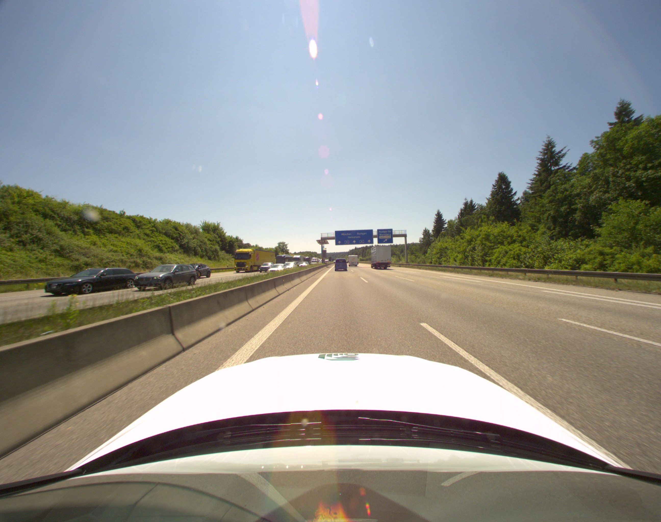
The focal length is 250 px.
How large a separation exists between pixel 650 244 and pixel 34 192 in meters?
54.3

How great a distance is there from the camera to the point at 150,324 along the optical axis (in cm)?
381

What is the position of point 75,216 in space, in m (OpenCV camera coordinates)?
(-30.99, -5.09, 29.48)

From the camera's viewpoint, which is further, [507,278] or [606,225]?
[606,225]

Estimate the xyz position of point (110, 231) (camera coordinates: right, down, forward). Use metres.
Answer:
(-30.54, -3.82, 33.68)

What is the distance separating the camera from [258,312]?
24.1 ft

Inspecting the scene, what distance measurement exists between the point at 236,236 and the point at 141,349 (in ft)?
253

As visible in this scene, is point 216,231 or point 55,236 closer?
point 55,236

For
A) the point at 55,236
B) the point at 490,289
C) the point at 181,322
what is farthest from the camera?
the point at 55,236

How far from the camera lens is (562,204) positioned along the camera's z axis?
146 feet

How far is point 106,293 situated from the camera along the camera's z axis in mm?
14221

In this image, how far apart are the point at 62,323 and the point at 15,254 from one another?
28005mm

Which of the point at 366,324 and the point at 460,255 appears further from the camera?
the point at 460,255

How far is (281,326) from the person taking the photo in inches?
227

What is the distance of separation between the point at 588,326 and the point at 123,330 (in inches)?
332

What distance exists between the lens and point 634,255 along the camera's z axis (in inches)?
566

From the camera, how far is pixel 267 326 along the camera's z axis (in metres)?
5.72

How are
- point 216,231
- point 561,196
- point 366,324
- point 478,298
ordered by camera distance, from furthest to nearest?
1. point 216,231
2. point 561,196
3. point 478,298
4. point 366,324

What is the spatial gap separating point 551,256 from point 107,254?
147 feet

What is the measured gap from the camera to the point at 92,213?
3138 cm

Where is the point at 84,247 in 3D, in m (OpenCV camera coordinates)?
(-27.03, -1.31, 26.69)

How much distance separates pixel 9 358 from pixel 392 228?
60708 millimetres

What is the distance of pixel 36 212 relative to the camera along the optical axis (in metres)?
25.2
